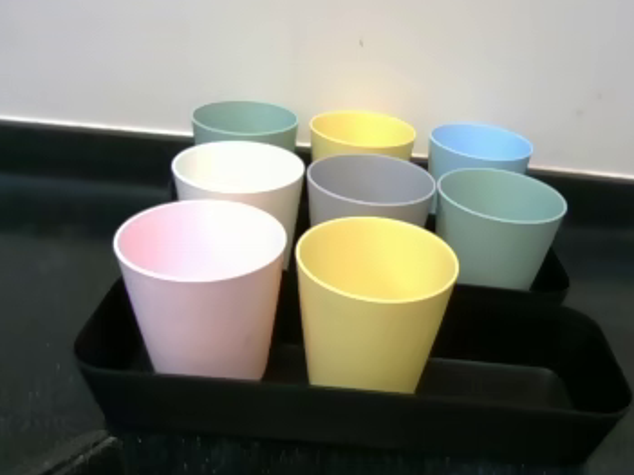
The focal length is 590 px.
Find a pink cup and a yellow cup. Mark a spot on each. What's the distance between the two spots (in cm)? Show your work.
Pink cup: pixel (197, 246), depth ≈ 29.7 cm
Yellow cup: pixel (374, 262), depth ≈ 30.3 cm
Offset across the image ≈ 9.0 cm
Depth offset = 30.3 - 29.7 = 0.6 cm
Distance = √(offset across the image² + depth offset²) = √(9.0² + 0.6²) = 9.0 cm
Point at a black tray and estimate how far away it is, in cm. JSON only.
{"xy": [526, 378], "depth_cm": 34.5}
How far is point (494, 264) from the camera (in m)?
0.344
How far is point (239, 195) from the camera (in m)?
0.318
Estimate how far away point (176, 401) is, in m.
0.265
